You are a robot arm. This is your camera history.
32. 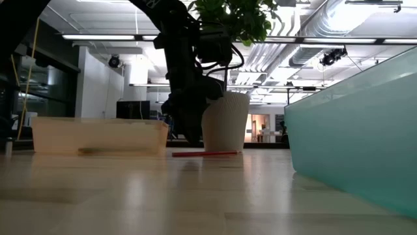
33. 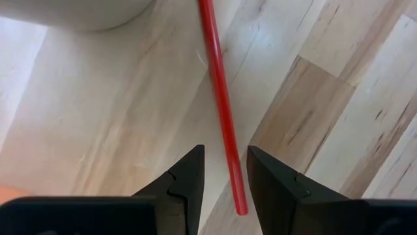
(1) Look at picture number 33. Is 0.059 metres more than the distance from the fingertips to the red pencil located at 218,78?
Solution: Yes
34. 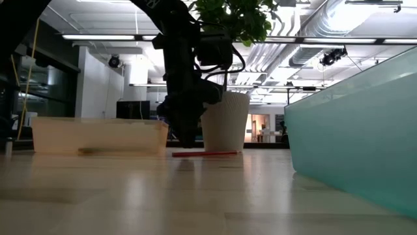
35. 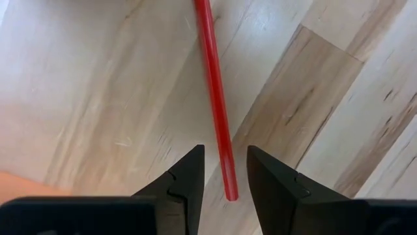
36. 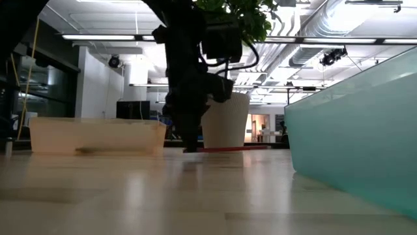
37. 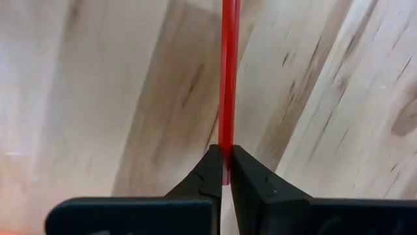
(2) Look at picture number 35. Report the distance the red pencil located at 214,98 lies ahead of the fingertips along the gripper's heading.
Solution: 0.014 metres along the approach axis.
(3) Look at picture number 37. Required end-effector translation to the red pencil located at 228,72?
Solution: To get to the red pencil located at 228,72: 0.002 metres left, 0.042 metres up and 0.000 metres forward.
